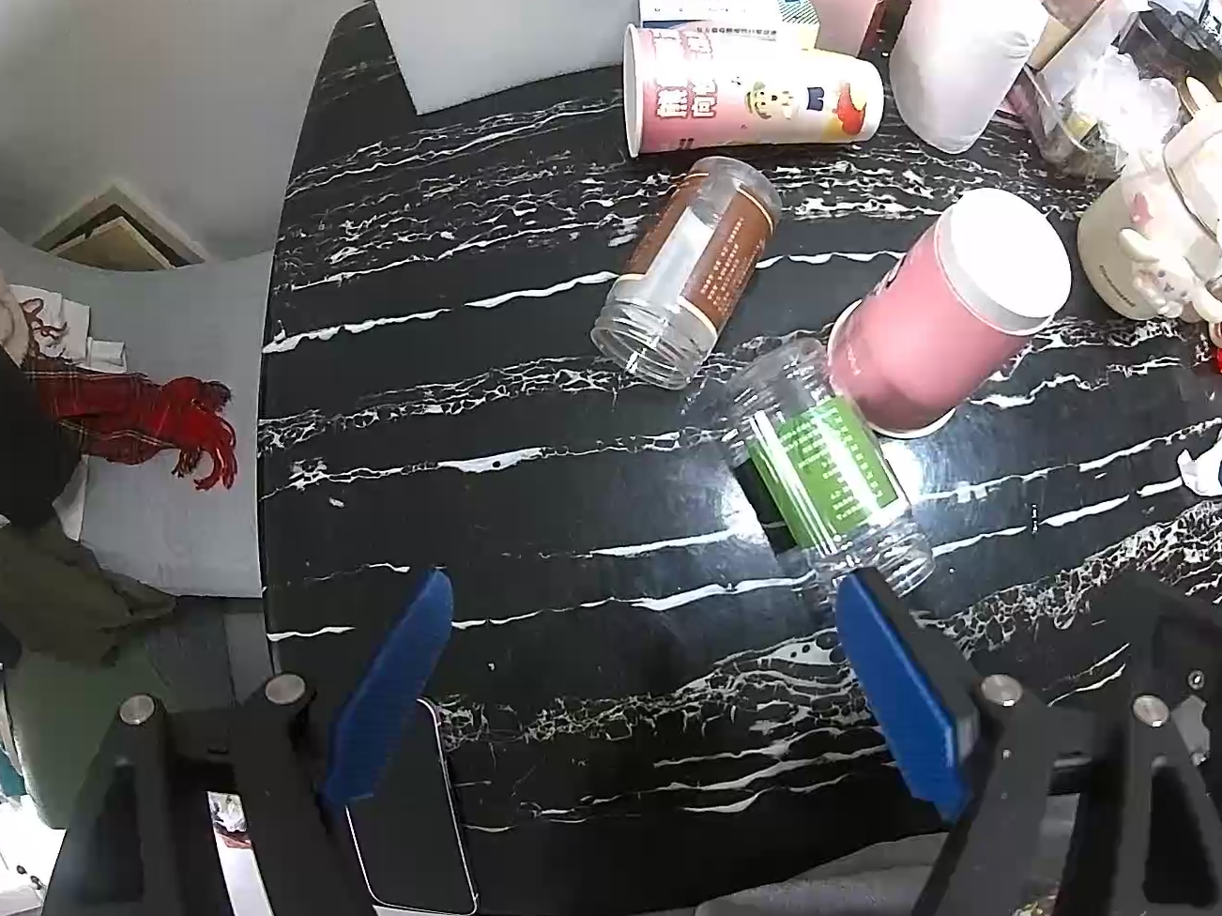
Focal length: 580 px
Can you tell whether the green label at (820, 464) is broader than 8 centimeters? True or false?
False
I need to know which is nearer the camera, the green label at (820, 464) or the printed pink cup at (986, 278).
The printed pink cup
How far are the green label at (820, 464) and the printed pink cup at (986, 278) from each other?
109 millimeters
